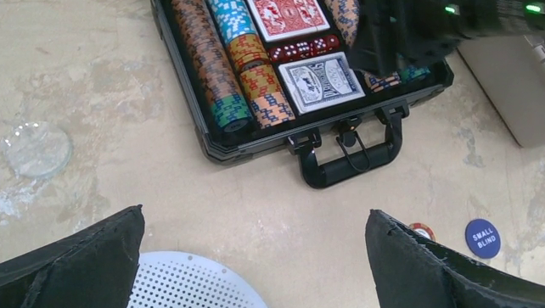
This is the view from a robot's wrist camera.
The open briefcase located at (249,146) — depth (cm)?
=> Close to 35.7 cm.
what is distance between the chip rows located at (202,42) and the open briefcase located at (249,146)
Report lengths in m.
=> It's about 0.128 m.
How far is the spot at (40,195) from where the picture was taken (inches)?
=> The spot at (40,195) sits about 13.6 in away.
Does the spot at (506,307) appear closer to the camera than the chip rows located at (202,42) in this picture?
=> Yes.
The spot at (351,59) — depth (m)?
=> The spot at (351,59) sits about 0.381 m away.
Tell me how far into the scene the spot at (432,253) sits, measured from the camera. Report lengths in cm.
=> Roughly 9.6 cm from the viewpoint.
